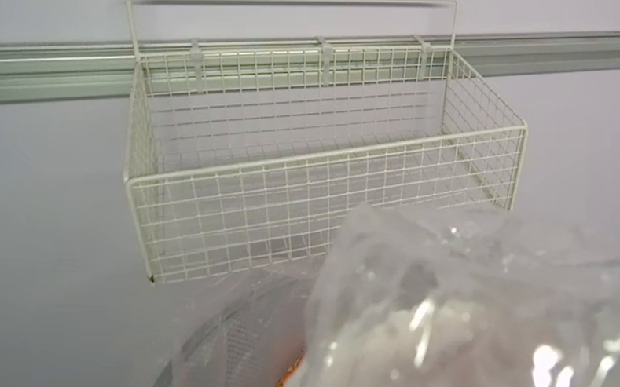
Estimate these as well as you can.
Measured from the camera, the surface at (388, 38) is forty-eight centimetres away.
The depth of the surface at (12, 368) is sixty-one centimetres.
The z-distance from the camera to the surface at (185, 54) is forty-four centimetres.
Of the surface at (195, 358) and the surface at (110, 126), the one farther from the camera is the surface at (110, 126).
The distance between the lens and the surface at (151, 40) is forty-five centimetres.
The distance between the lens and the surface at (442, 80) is fifty-two centimetres.
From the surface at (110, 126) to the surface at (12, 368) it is twenty-seven centimetres.
